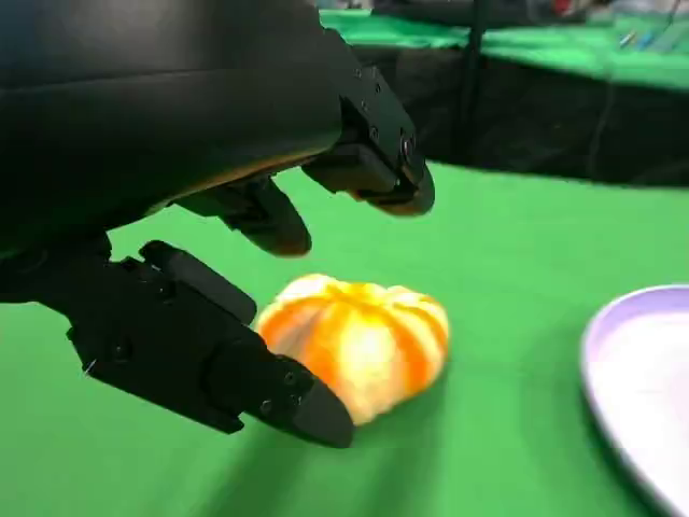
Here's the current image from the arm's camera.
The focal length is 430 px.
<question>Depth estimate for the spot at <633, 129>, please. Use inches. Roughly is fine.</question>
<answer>27 in</answer>
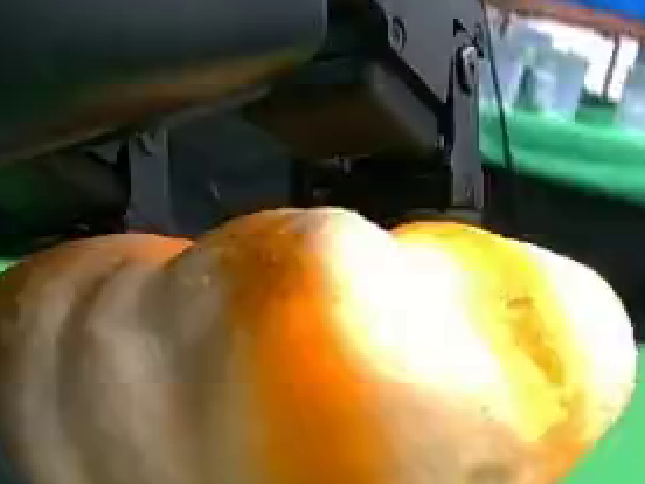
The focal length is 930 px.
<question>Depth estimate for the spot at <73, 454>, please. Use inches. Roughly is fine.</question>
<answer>4 in</answer>
